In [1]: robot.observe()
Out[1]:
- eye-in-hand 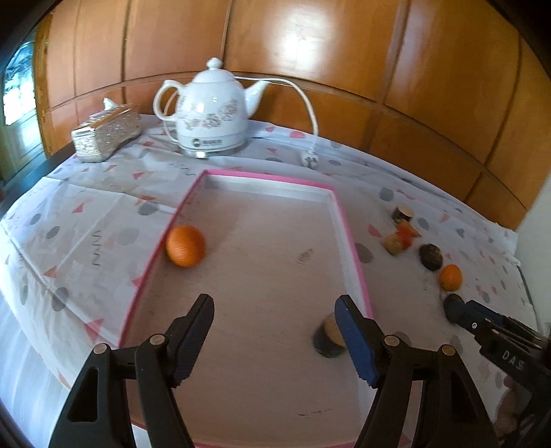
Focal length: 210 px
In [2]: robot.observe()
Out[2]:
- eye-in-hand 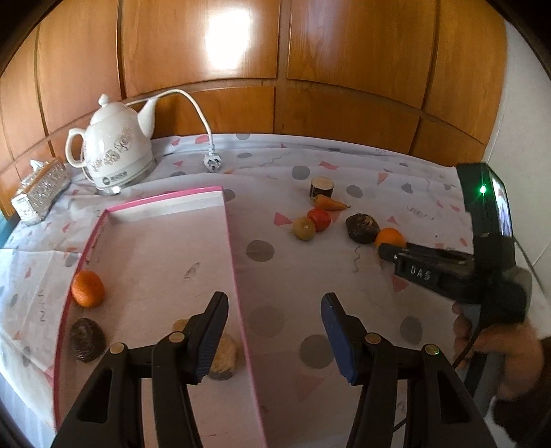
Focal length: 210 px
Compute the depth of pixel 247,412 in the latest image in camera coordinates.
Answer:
Estimated at 11.8 centimetres.
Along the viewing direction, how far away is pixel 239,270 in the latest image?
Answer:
I'd estimate 21.3 centimetres.
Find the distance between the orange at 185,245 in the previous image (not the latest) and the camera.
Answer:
About 17.6 centimetres from the camera.
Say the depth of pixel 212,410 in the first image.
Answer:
The depth is 11.2 centimetres.
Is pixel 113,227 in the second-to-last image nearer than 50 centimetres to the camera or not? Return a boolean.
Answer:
True
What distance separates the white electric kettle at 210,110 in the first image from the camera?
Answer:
Around 31.0 centimetres.
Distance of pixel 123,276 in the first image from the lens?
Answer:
I'd estimate 17.8 centimetres.
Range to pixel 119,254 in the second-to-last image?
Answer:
19.6 centimetres or so.
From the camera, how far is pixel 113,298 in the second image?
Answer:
The camera is 17.3 centimetres from pixel 113,298 in the second image.
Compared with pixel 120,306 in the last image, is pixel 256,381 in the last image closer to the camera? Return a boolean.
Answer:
True
